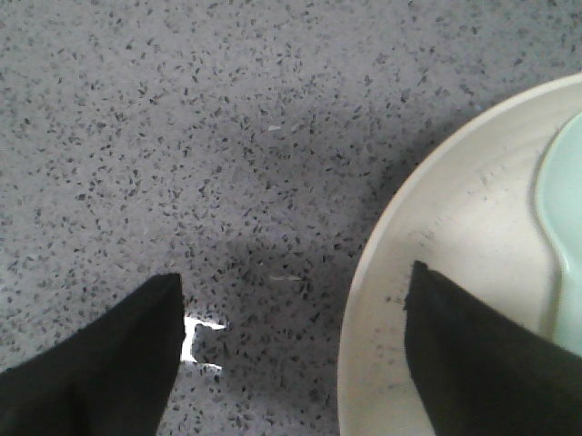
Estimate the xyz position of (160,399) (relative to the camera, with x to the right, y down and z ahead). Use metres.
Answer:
(-0.028, 0.043, 0.097)

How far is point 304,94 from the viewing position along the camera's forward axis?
17.8 cm

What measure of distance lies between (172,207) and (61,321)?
6.0 cm

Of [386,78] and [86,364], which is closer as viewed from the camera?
[86,364]

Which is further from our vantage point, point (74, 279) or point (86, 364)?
point (74, 279)

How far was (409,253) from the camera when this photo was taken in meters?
0.164

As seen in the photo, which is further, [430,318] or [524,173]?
[524,173]

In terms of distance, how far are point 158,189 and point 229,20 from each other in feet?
0.250

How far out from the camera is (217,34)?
0.186 m

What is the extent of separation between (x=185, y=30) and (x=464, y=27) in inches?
4.45

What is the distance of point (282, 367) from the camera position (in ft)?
0.533

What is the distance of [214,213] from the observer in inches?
6.83

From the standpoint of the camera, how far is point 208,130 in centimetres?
17.9

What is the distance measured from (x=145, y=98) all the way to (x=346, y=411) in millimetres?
139

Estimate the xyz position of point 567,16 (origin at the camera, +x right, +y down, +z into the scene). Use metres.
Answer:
(0.108, -0.071, 0.175)

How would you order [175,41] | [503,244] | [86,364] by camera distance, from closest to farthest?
[86,364]
[503,244]
[175,41]

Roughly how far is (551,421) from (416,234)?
0.330 feet

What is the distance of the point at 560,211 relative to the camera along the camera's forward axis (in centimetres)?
15.4

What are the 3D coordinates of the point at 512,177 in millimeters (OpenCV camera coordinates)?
(80, -7, 164)

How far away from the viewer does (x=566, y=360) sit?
7.2 centimetres

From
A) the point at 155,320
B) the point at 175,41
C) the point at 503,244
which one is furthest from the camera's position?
the point at 175,41

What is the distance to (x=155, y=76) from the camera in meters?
0.185

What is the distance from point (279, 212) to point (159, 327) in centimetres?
8.2
